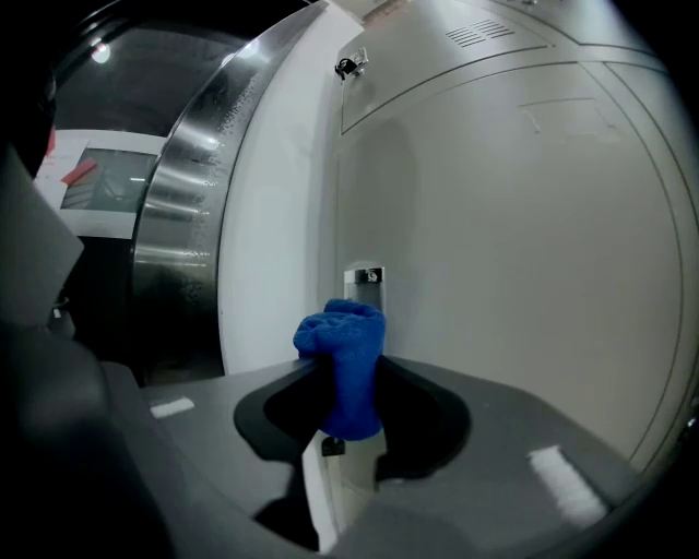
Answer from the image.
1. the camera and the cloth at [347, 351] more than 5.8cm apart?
Yes.
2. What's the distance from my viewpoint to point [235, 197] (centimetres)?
16.0
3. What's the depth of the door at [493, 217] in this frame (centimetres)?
7.4
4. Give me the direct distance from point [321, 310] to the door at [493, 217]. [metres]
0.172
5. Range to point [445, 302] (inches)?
3.7
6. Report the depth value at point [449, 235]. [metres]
0.092
